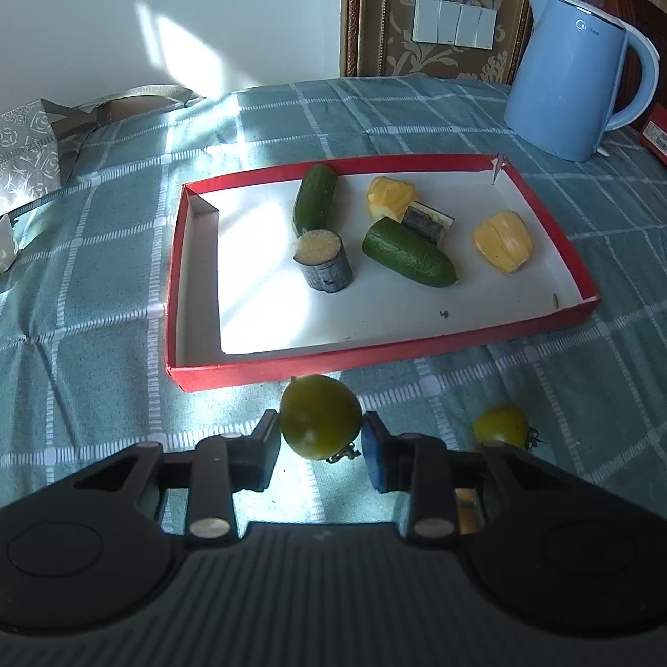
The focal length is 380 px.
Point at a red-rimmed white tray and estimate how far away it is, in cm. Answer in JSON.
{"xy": [244, 318], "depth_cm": 26.7}
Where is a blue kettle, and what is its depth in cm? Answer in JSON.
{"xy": [566, 82], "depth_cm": 34.4}
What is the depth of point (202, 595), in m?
0.045
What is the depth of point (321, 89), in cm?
48.5
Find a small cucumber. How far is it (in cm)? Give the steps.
Pixel: (315, 191)
Endpoints: (296, 197), (330, 205)
Apparent span = sqrt((330 - 296)^2 + (205 - 197)^2) = 35 px
True span ≈ 2.8 cm
Distance = focal length * true span / apparent span = 380 * 2.8 / 35 = 30.4 cm
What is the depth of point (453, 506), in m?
0.065
